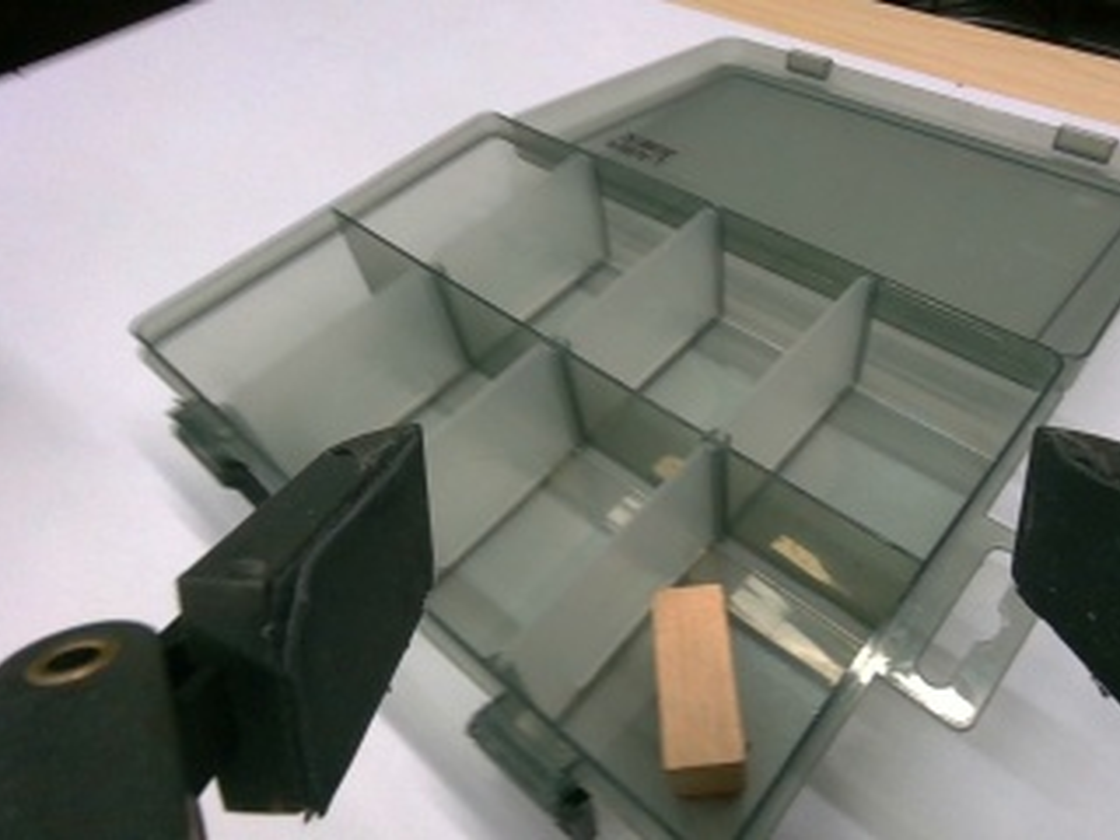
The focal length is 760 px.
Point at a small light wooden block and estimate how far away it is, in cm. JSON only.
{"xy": [701, 733], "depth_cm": 13.7}
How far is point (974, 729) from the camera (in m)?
0.159
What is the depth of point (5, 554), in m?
0.206
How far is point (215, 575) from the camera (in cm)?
6.2
